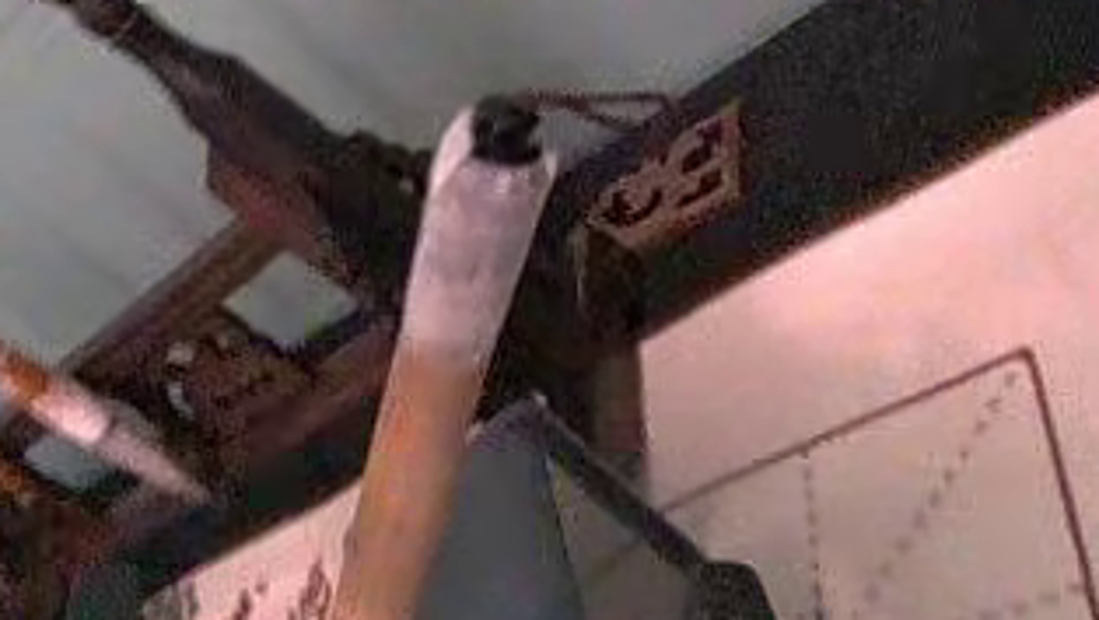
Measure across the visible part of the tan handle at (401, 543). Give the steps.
Physical size: about 1.3 cm
Endpoints: (353, 532), (434, 552)
Apparent size = sqrt((434 - 353)^2 + (552 - 532)^2) = 83 px
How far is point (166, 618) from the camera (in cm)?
46.7
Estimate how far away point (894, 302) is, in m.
0.29
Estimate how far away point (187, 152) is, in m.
0.47
